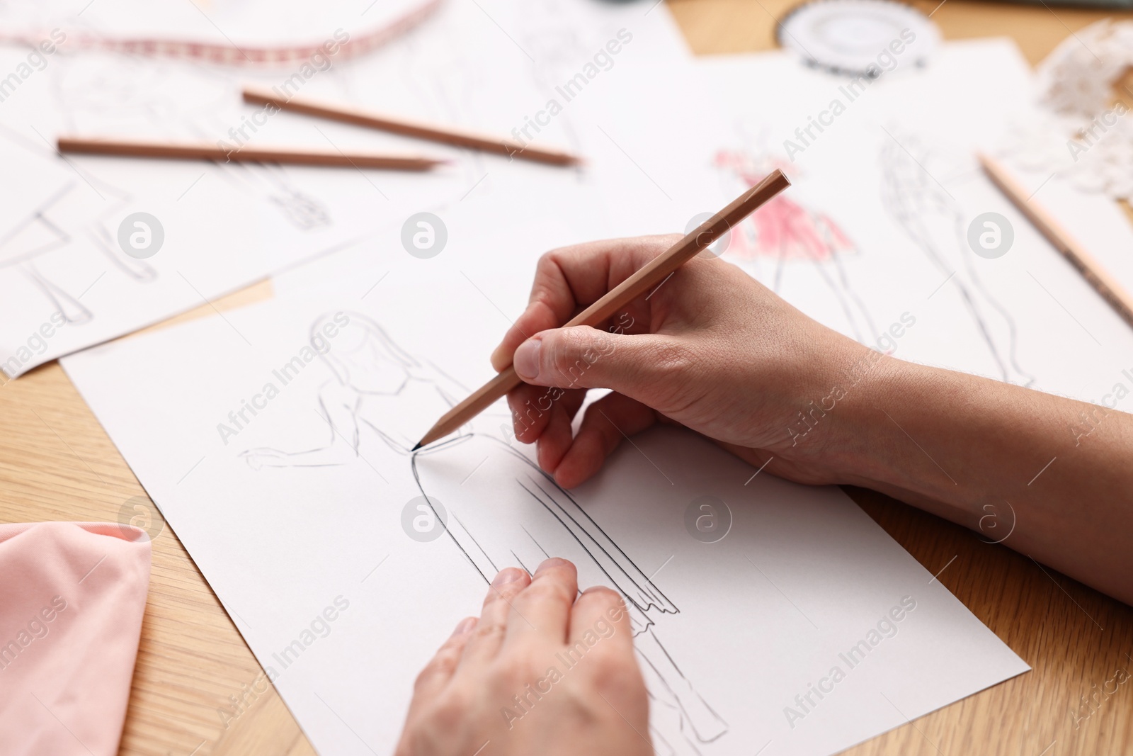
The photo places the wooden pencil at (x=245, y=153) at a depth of 0.46 m.
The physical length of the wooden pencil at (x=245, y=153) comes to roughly 0.17 m.
